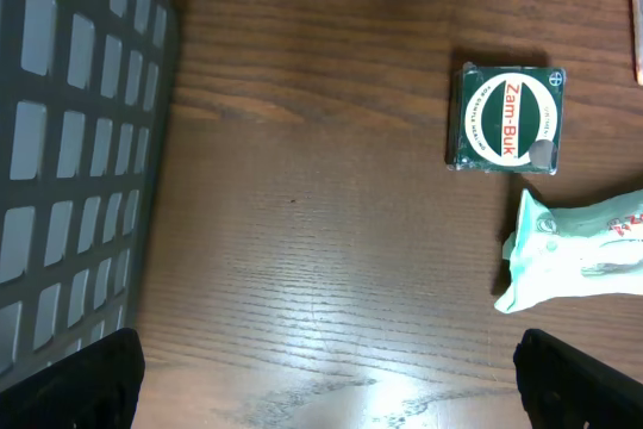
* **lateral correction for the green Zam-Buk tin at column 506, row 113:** Right.
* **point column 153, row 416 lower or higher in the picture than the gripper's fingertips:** Lower.
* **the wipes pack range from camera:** 22.4 cm.
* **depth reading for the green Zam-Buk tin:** 23.2 cm.
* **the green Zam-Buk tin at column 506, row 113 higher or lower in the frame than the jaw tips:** Higher.
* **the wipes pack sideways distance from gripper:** 17.0 cm right.
